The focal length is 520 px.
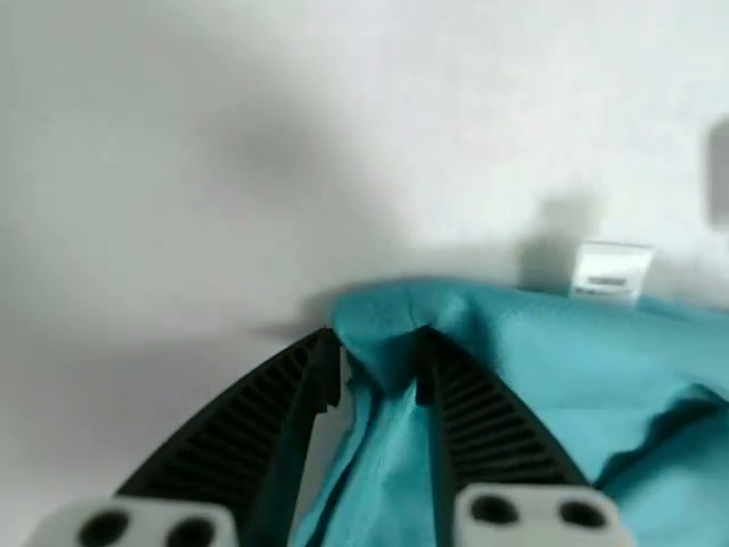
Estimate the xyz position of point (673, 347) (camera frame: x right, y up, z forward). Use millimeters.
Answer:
(80, -20, 130)

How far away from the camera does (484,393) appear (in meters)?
0.104

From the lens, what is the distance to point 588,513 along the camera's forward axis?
0.075m

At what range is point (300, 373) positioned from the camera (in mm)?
114

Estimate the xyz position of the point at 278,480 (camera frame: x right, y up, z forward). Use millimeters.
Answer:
(-13, -39, 94)

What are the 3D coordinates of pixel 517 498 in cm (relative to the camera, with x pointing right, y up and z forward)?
(2.4, -3.4, 7.6)

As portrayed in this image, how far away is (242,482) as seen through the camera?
0.085 metres

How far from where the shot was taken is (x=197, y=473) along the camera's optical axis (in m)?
0.086

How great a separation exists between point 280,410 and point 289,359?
0.060 feet

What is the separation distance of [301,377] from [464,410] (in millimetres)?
35

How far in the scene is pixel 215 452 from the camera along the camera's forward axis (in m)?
0.091

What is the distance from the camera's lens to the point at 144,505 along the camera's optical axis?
7.5 cm

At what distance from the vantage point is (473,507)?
76mm

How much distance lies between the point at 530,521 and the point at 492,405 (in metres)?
0.030

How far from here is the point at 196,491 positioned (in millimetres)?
83
